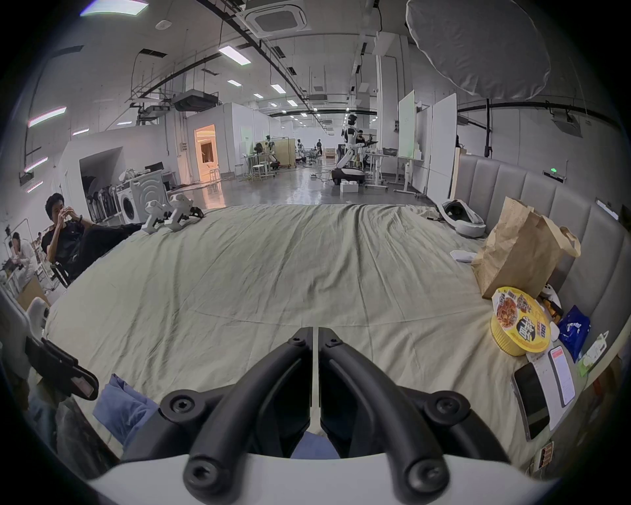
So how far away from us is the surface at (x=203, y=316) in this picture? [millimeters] 332mm.
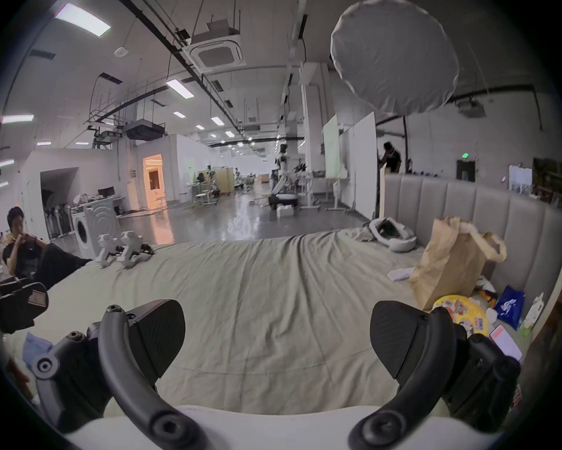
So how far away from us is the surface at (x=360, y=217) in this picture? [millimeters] 3067mm.
